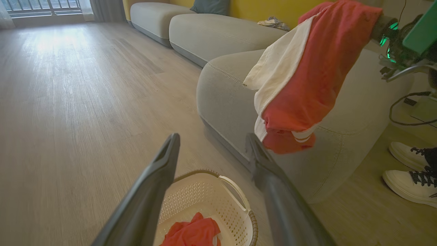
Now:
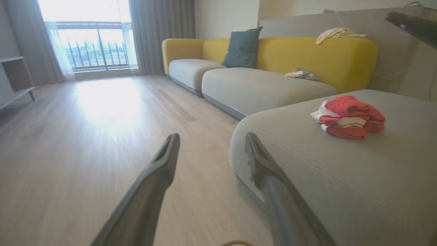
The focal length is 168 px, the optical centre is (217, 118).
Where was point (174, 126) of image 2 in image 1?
[139, 77]
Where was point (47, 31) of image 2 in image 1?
out of view
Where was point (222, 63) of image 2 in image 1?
[192, 8]
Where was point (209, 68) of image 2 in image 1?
[177, 13]
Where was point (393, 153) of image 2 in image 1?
[343, 89]
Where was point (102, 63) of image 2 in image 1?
[47, 6]
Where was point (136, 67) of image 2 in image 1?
[91, 12]
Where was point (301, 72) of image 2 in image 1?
[274, 21]
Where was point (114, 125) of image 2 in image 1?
[69, 76]
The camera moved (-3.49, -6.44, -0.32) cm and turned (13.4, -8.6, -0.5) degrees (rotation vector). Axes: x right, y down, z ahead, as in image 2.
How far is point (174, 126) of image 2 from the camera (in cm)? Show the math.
In image 1: (139, 77)
Lens distortion: small
Without the rotation = (139, 77) rotated by (-13.4, 8.6, 0.5) degrees = (170, 118)
Disparity in y = 118 - 126 = -8 px, too small to triangulate
Estimated depth ~ 131.4 cm
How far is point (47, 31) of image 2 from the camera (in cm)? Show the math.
In image 1: out of view, so can't triangulate
Estimated depth ~ 227.1 cm
